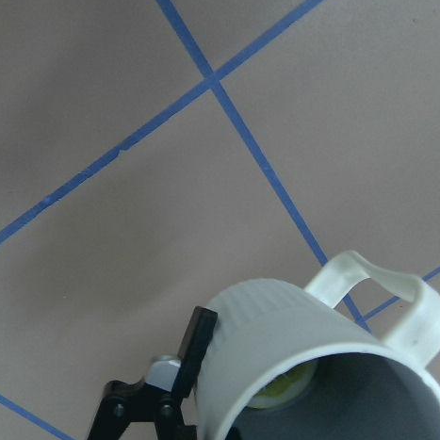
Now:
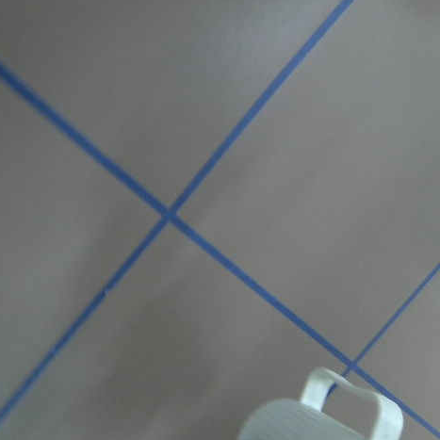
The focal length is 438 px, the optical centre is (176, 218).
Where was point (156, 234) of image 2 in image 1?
[193, 97]
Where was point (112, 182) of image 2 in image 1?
[159, 13]
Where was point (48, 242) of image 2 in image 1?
[69, 68]
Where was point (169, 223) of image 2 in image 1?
[210, 89]
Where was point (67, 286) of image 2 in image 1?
[79, 131]
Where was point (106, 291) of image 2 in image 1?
[121, 151]
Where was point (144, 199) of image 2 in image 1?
[190, 48]
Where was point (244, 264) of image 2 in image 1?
[280, 166]
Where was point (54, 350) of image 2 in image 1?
[48, 203]
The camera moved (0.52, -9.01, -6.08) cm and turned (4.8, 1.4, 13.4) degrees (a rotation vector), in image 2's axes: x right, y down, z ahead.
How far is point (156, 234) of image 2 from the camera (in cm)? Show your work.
Match in image 1: (193, 97)
Lens distortion: small
With the camera's turn undone = (193, 97) rotated by (-4.8, -1.4, -13.4) degrees = (158, 136)
Parallax in y = 136 - 234 = -98 px
Pixels from centre = 136 - 218 = -82 px
Depth = (focal length * move down - pixels from centre * move ahead) / parallax = (438 * (-9.01) - (-82) * (-6.08)) / (-98) = (-3946.38 - 498.56) / (-98) = -4444.94 / (-98) = 45.4 cm
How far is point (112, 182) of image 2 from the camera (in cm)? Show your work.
Match in image 1: (159, 13)
Lens distortion: small
With the camera's turn undone = (159, 13) rotated by (-4.8, -1.4, -13.4) degrees = (108, 66)
Parallax in y = 66 - 182 = -116 px
Pixels from centre = 66 - 218 = -152 px
Depth = (focal length * move down - pixels from centre * move ahead) / parallax = (438 * (-9.01) - (-152) * (-6.08)) / (-116) = (-3946.38 - 924.16) / (-116) = -4870.54 / (-116) = 42.0 cm
